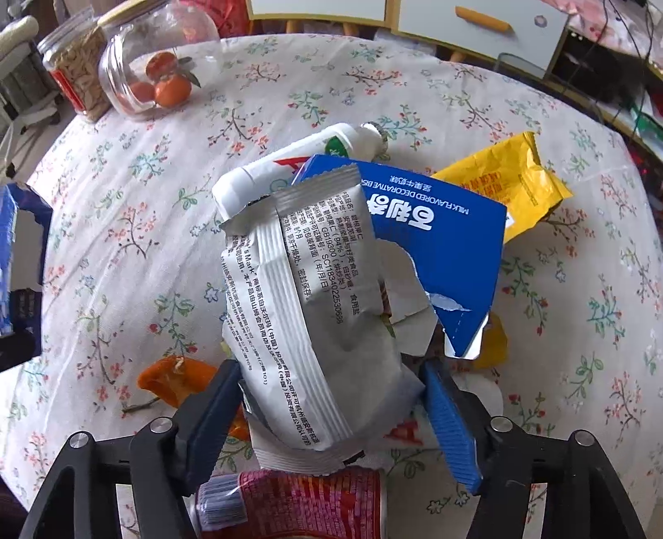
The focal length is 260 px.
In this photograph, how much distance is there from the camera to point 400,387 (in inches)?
3.60

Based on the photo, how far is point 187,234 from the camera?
19.7 cm

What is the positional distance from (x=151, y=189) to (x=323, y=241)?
222mm

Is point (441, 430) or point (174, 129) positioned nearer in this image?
point (441, 430)

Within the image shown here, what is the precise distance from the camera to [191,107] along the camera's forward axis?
0.251m

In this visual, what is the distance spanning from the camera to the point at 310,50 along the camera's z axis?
262mm

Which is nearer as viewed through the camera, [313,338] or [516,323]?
[313,338]

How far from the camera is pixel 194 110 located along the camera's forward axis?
250mm

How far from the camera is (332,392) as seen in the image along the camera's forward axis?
8.5cm

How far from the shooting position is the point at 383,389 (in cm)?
8.9

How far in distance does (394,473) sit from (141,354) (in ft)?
0.605

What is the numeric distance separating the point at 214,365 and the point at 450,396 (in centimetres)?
13.9

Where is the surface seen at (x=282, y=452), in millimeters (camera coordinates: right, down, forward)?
(-19, 70, 95)

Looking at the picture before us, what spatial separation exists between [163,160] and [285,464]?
276 mm

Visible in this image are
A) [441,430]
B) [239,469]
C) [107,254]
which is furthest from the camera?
[107,254]

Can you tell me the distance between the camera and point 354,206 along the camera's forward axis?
0.282 ft

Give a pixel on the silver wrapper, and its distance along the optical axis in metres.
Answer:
(314, 298), 0.085 metres

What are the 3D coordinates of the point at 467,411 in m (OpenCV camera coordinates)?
(0.042, 0.042, 0.072)
